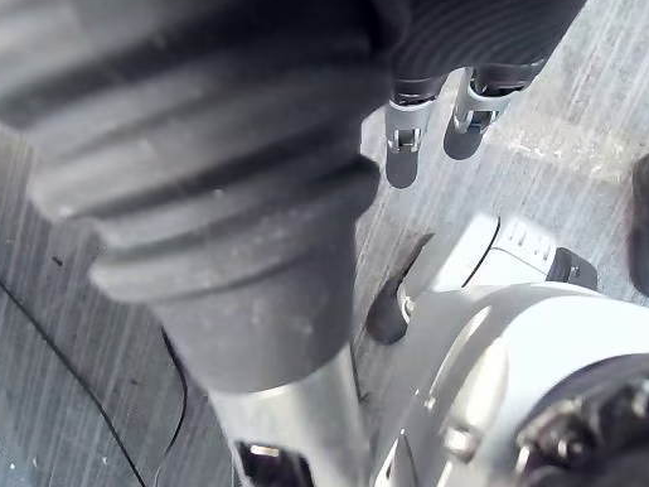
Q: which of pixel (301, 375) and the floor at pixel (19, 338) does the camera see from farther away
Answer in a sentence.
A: The floor at pixel (19, 338) is further.
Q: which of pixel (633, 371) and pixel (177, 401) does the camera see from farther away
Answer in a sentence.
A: Pixel (177, 401) is further.
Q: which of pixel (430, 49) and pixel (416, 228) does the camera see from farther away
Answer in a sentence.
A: Pixel (416, 228) is further.
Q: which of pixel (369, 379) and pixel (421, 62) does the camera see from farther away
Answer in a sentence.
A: Pixel (369, 379) is further.
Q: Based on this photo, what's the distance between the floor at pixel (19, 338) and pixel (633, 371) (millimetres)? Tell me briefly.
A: Straight line: 923 millimeters.
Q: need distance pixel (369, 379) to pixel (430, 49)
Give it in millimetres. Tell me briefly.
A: roughly 662 millimeters
